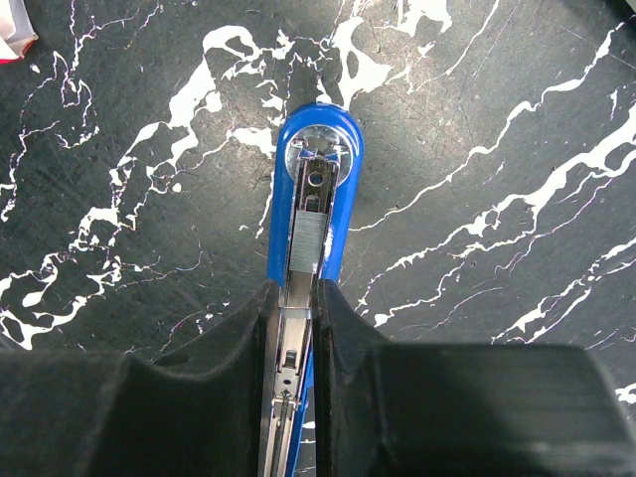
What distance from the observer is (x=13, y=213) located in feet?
0.618

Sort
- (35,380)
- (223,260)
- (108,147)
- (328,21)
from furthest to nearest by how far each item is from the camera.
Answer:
(223,260), (108,147), (328,21), (35,380)

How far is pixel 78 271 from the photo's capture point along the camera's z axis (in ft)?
0.663

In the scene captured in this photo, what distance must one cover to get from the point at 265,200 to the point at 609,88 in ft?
0.498

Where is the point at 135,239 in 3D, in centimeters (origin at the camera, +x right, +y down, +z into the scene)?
(-9.1, -0.1, 19.3)

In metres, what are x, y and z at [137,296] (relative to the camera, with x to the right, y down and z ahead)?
(-0.097, 0.029, 0.208)

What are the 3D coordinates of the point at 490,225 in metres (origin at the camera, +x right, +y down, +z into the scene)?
(0.082, -0.008, 0.186)

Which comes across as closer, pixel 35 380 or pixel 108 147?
pixel 35 380

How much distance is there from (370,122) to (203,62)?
73 mm

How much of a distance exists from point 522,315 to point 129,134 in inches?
8.42

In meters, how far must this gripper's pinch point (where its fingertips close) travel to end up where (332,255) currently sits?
0.038

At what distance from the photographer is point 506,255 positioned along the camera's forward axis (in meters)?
0.192

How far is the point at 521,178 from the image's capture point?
175 mm

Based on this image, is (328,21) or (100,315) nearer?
(328,21)

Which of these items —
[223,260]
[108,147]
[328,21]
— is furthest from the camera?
[223,260]

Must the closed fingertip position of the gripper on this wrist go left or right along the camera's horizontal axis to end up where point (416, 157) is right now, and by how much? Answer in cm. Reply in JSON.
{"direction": "right", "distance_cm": 5.1}

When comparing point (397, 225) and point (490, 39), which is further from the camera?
point (397, 225)

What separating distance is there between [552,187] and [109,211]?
8.15 inches

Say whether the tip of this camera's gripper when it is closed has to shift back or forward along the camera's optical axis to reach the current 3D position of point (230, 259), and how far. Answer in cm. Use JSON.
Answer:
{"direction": "forward", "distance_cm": 4.8}

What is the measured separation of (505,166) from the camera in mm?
173

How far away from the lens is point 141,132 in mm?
170

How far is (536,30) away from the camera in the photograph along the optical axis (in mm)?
149

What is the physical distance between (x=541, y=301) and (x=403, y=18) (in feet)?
0.507

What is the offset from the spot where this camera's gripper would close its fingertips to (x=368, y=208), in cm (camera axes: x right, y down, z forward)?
(3.1, -3.3, 3.4)

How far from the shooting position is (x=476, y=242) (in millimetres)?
190

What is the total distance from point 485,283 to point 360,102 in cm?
11.1

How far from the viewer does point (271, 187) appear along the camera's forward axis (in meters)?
0.180
